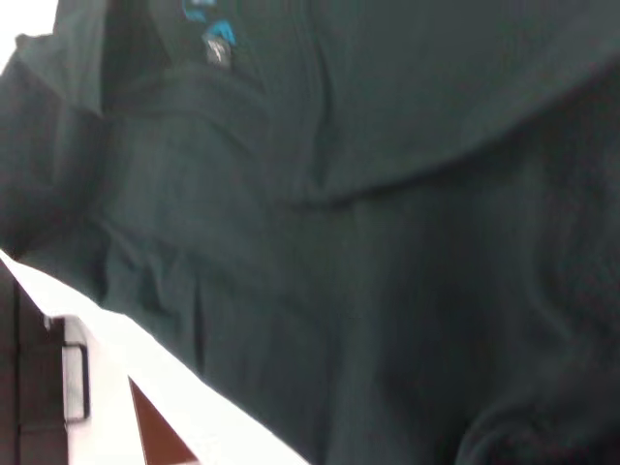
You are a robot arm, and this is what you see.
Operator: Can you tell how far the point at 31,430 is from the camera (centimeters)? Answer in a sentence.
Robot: From the lens, the point at 31,430 is about 81.3cm away.
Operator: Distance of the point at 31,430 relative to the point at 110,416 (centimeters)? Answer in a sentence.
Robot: The straight-line distance between the point at 110,416 and the point at 31,430 is 11.3cm.
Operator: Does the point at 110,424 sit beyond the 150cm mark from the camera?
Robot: no
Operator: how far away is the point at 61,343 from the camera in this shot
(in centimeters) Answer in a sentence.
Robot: The range from the camera to the point at 61,343 is 87.6cm.
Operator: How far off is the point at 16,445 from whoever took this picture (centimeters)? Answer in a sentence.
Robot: The point at 16,445 has a depth from the camera of 78.7cm.
